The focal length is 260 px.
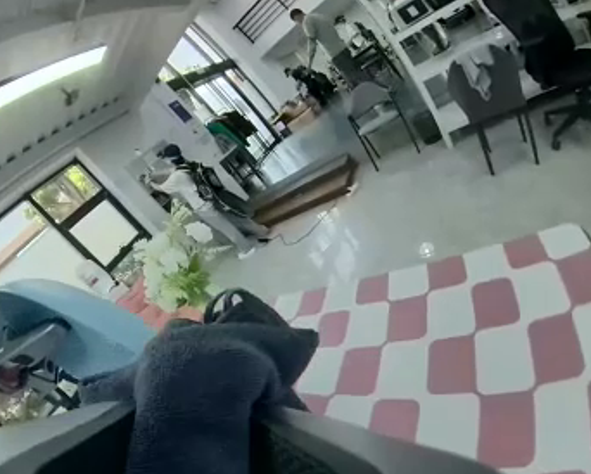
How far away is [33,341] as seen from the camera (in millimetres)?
150

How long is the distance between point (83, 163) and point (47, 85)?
130.6 centimetres

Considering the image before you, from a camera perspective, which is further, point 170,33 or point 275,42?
point 275,42

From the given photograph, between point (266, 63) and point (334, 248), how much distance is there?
5199 mm

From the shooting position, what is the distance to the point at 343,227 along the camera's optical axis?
246.4 centimetres

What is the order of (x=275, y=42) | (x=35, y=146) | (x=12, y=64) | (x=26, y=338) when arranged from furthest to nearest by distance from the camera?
(x=275, y=42), (x=35, y=146), (x=12, y=64), (x=26, y=338)

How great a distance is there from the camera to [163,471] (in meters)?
0.061

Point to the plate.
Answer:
(94,329)

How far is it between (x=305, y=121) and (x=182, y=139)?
2.651 metres

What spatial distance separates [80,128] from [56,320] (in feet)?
12.916

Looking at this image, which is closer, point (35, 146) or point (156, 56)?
point (35, 146)

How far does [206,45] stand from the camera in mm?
4938

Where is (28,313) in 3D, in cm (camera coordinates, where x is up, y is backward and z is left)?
(-6.9, -15.4, 24.8)

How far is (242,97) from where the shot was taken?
17.440 feet

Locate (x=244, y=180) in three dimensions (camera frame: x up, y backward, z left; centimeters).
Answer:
(100.5, -461.1, 85.5)

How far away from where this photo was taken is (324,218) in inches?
108.82

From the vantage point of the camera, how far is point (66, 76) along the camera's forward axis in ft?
6.117

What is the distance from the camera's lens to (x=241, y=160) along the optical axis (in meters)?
4.720

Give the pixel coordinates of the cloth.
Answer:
(196, 431)
